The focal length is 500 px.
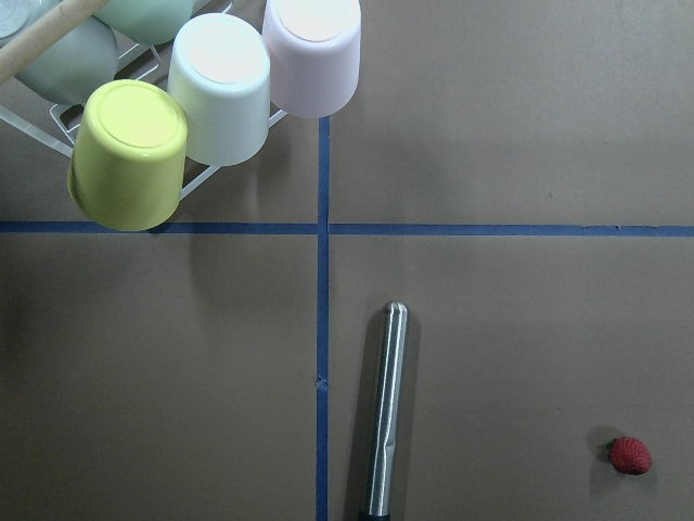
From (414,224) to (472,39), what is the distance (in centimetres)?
18.1

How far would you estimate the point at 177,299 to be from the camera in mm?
436

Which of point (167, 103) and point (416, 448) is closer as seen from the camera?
point (167, 103)

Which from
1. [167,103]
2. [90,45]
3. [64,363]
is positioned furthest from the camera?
[64,363]

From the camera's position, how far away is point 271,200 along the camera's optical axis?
1.465ft

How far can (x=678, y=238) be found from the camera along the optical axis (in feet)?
1.50

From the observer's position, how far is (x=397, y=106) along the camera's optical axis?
1.502 ft

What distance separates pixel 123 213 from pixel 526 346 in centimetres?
34.1

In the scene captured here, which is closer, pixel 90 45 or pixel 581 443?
pixel 90 45

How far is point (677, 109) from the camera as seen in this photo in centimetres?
46.6

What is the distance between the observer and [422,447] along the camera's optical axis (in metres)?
0.43

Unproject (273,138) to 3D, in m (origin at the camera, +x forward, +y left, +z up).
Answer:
(0.452, 0.066, 0.112)

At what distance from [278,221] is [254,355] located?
118 mm

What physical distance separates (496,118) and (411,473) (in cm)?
32.3

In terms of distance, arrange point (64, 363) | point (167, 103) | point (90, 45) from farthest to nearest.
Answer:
1. point (64, 363)
2. point (90, 45)
3. point (167, 103)

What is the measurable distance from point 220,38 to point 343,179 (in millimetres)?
179

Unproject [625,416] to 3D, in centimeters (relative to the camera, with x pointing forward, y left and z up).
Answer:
(44.0, -24.3, -13.4)

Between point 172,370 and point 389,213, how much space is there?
9.13 inches

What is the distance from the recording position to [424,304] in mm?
443

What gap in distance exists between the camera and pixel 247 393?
16.98 inches

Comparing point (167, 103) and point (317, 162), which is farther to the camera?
point (317, 162)

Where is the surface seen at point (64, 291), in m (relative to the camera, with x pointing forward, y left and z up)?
(0.433, 0.243, -0.024)

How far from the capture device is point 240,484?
42.5cm
